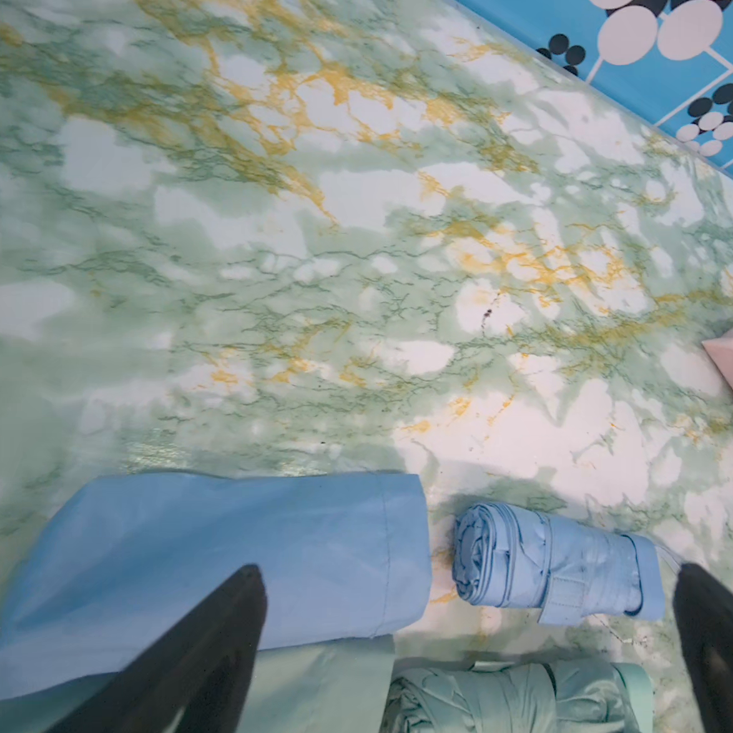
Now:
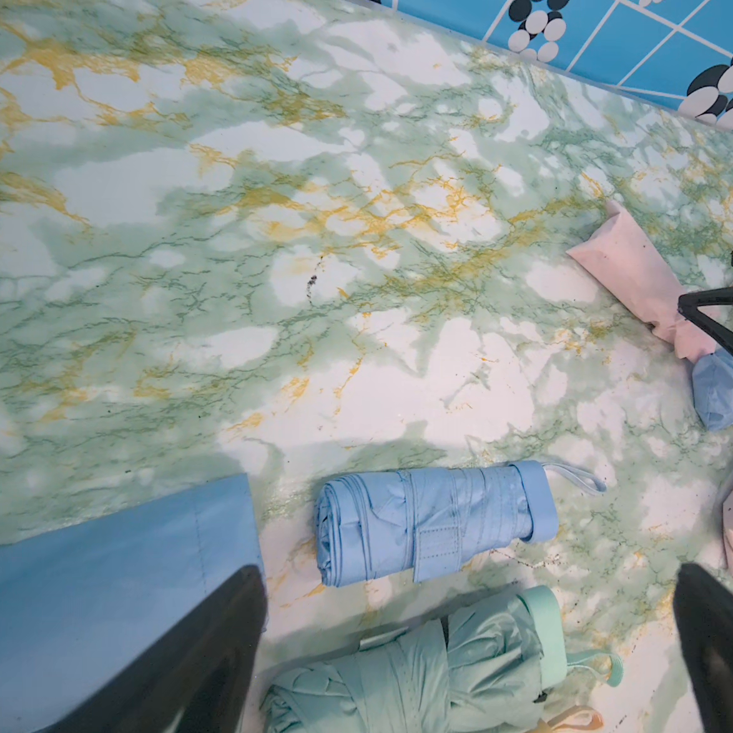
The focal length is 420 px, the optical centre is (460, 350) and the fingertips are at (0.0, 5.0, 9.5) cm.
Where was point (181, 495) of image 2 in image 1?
[363, 477]
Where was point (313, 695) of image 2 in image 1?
[439, 700]
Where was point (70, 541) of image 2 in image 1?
[284, 492]
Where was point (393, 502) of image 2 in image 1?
[537, 542]
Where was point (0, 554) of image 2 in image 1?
[234, 487]
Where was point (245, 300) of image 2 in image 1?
[434, 317]
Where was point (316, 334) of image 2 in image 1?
[482, 362]
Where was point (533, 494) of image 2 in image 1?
[645, 571]
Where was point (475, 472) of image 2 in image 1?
[600, 533]
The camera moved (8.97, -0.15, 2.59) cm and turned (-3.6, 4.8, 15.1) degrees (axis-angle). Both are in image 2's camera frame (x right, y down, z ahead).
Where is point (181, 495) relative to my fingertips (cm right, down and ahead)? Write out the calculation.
Same point in image 1: (363, 477)
Lens distortion: small
Without the rotation = (363, 477) rotated by (3.6, -4.8, -15.1) degrees = (361, 476)
Shift in x = 361 − 181 = 180 px
Pixels from centre = 361 − 460 = -99 px
Depth = (focal length × move right − pixels from centre × move ahead) ÷ shift = (420 × 8.97 − (-99) × 2.59) ÷ 180 = (3767.4 − (-256.41)) ÷ 180 = 4023.81 ÷ 180 = 22.4 cm
Right of the camera ≈ -15.0 cm
Down from the camera ≈ 7.3 cm
Offset = (right, down, depth) − fingertips = (-15.0, 7.3, 22.4) − (0.0, 5.0, 9.5) = (-15.0, 2.3, 12.9) cm
Would the fingertips close on that exact spot? no
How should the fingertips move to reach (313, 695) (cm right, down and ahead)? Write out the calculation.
Same point in image 1: (439, 700)
Lens distortion: small
Without the rotation = (439, 700) rotated by (3.6, -4.8, -15.1) degrees = (490, 656)
Shift in x = 490 − 313 = 177 px
Pixels from centre = 490 − 460 = 30 px
Depth = (focal length × move right − pixels from centre × move ahead) ÷ shift = (420 × 8.97 − 30 × 2.59) ÷ 177 = (3767.4 − 77.7) ÷ 177 = 3689.7 ÷ 177 = 20.8 cm
Right of the camera ≈ -7.4 cm
Down from the camera ≈ 16.1 cm
Offset = (right, down, depth) − fingertips = (-7.4, 16.1, 20.8) − (0.0, 5.0, 9.5) = (-7.4, 11.1, 11.3) cm
Would the fingertips close on that exact spot? no
